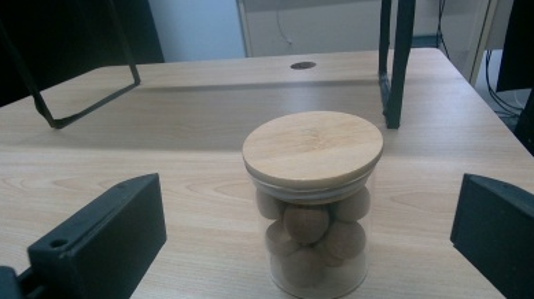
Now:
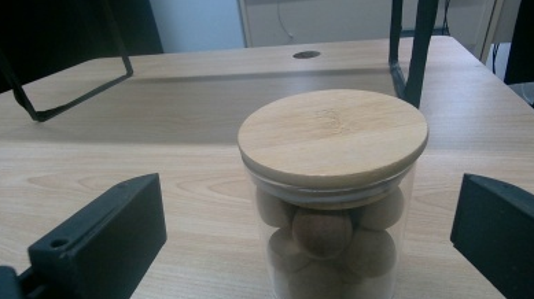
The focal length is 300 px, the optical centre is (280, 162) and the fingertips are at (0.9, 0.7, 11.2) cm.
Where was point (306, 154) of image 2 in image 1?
[293, 164]
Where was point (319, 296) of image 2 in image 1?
[305, 274]
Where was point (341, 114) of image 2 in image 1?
[321, 133]
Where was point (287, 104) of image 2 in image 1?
[281, 123]
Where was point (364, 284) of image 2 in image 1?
[342, 267]
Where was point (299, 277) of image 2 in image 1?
[290, 260]
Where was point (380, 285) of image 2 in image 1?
[355, 267]
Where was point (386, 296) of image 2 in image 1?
[359, 276]
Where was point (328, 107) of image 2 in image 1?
[312, 127]
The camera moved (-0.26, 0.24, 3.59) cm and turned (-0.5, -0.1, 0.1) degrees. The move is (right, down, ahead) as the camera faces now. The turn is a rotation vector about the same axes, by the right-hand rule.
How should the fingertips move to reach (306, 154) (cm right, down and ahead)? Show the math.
In image 1: (293, 164)
Lens distortion: small
With the camera's turn undone = (293, 164) rotated by (0.5, 0.1, -0.1) degrees = (294, 161)
Shift in x = 294 - 306 = -12 px
Pixels from centre = 294 - 280 = 14 px
Depth = (focal length * move right - pixels from centre * move ahead) / shift = (300 * (-0.26) - 14 * 3.59) / (-12) = (-78 - 50.26) / (-12) = -128.26 / (-12) = 10.7 cm
Right of the camera = (x - centre x) * depth / focal length = (306 - 280) * 10.7 / 300 = 0.9 cm
Down from the camera = (y - centre y) * depth / focal length = (154 - 162) * 10.7 / 300 = -0.3 cm
Offset = (right, down, depth) - fingertips = (0.9, -0.3, 10.7) - (0.9, 0.7, 11.2) = (0.0, -1.0, -0.5) cm
Between the fingers? maybe
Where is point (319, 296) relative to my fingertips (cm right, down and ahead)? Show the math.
In image 1: (305, 274)
Lens distortion: small
With the camera's turn undone = (305, 274) rotated by (0.5, 0.1, -0.1) degrees = (306, 271)
Shift in y = 271 - 296 = -25 px
Pixels from centre = 271 - 162 = 109 px
Depth = (focal length * move down - pixels from centre * move ahead) / shift = (300 * 0.24 - 109 * 3.59) / (-25) = (72 - 391.31) / (-25) = -319.31 / (-25) = 12.8 cm
Right of the camera = (x - centre x) * depth / focal length = (319 - 280) * 12.8 / 300 = 1.7 cm
Down from the camera = (y - centre y) * depth / focal length = (296 - 162) * 12.8 / 300 = 5.7 cm
Offset = (right, down, depth) - fingertips = (1.7, 5.7, 12.8) - (0.9, 0.7, 11.2) = (0.8, 5.0, 1.6) cm
Between the fingers? no
